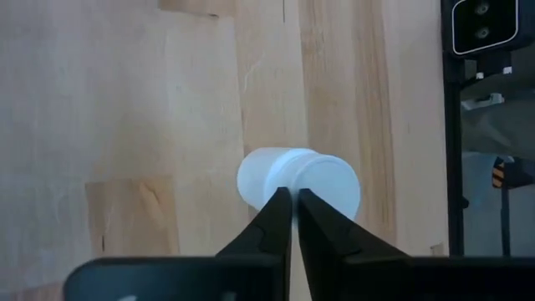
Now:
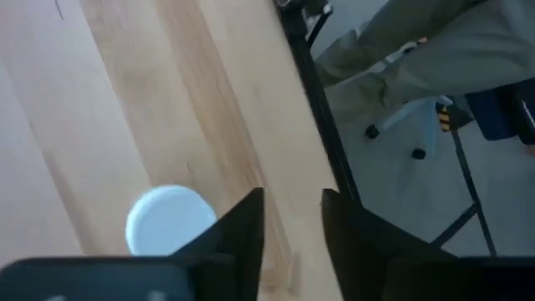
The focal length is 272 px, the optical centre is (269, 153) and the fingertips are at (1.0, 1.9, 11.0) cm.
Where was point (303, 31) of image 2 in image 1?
[460, 77]
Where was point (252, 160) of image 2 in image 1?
[389, 193]
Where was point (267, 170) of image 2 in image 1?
[399, 205]
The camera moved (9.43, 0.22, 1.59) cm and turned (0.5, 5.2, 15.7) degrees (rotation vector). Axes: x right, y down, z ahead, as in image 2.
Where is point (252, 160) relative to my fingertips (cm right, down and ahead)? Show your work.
In image 1: (389, 193)
Lens distortion: small
With the camera's turn undone = (389, 193) rotated by (-0.5, -5.2, -15.7) degrees = (367, 164)
Shift in x = 367 - 252 = 115 px
Pixels from centre = 367 - 269 = 98 px
Depth = (focal length × move right - pixels from centre × move ahead) / shift = (272 × 9.43 - 98 × 1.59) / 115 = (2564.96 - 155.82) / 115 = 2409.14 / 115 = 20.9 cm
Right of the camera = (x - centre x) × depth / focal length = (252 - 269) × 20.9 / 272 = -1.3 cm
Down from the camera = (y - centre y) × depth / focal length = (160 - 153) × 20.9 / 272 = 0.5 cm
Offset = (right, down, depth) - fingertips = (-1.3, 0.5, 20.9) - (1.0, 1.9, 11.0) = (-2.3, -1.4, 9.9) cm
Between the fingers? no
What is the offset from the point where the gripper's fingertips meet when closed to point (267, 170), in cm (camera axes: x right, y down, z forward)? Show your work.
In image 1: (399, 205)
Lens distortion: small
With the camera's turn undone = (399, 205) rotated by (-0.5, -5.2, -15.7) degrees = (379, 173)
Shift in x = 379 - 267 = 112 px
Pixels from centre = 379 - 269 = 110 px
Depth = (focal length × move right - pixels from centre × move ahead) / shift = (272 × 9.43 - 110 × 1.59) / 112 = (2564.96 - 174.9) / 112 = 2390.06 / 112 = 21.3 cm
Right of the camera = (x - centre x) × depth / focal length = (267 - 269) × 21.3 / 272 = -0.2 cm
Down from the camera = (y - centre y) × depth / focal length = (170 - 153) × 21.3 / 272 = 1.3 cm
Offset = (right, down, depth) - fingertips = (-0.2, 1.3, 21.3) - (1.0, 1.9, 11.0) = (-1.2, -0.6, 10.3) cm
Between the fingers? no
